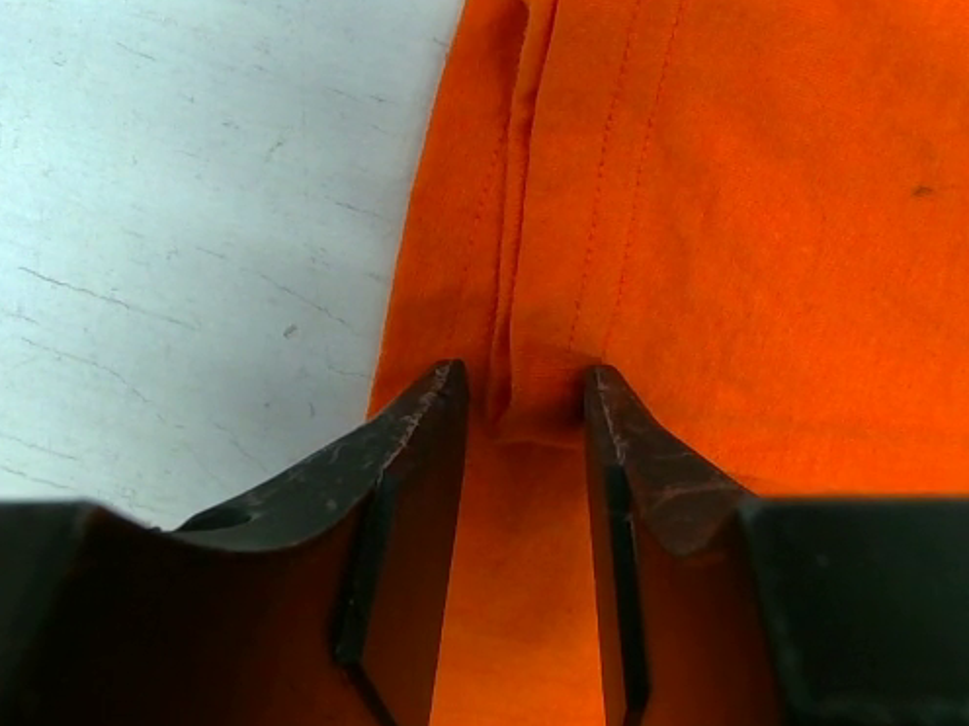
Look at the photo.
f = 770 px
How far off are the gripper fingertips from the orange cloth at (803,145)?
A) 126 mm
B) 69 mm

B

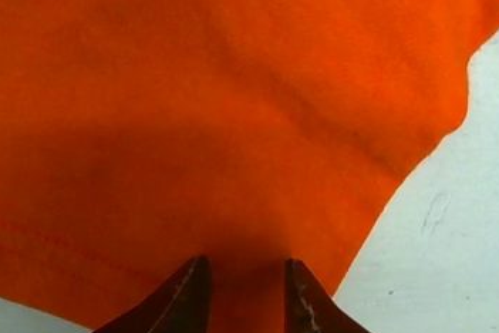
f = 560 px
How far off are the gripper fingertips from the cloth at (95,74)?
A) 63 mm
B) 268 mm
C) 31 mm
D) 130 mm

A

